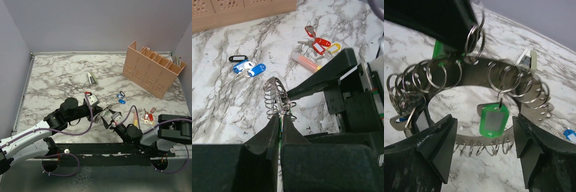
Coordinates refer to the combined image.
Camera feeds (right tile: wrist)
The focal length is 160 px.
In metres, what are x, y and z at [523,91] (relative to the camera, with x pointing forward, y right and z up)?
(0.113, 0.031, 0.003)

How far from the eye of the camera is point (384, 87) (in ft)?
1.028

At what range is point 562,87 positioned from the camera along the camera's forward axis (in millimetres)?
407

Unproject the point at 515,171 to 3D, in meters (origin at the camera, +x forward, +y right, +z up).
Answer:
(0.237, 0.054, -0.117)

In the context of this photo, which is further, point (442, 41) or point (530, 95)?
point (530, 95)

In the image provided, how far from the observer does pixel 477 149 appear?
25.3cm

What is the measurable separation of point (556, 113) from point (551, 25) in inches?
17.37

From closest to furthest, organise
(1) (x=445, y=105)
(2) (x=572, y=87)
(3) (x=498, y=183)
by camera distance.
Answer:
1. (3) (x=498, y=183)
2. (1) (x=445, y=105)
3. (2) (x=572, y=87)

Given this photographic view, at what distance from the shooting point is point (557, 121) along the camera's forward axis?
32.0 cm

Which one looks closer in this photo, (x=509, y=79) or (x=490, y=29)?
(x=509, y=79)

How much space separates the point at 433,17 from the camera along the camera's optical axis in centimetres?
8.2

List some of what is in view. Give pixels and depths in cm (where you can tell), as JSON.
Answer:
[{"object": "keyring", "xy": [471, 140]}, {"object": "green tag", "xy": [491, 120], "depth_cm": 12.7}]

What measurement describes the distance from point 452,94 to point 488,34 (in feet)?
1.056

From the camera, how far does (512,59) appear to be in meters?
0.461

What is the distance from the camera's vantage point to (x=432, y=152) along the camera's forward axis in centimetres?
9.0

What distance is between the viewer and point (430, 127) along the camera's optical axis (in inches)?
4.30

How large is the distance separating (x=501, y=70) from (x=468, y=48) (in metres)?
0.026

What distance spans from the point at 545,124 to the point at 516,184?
136 mm
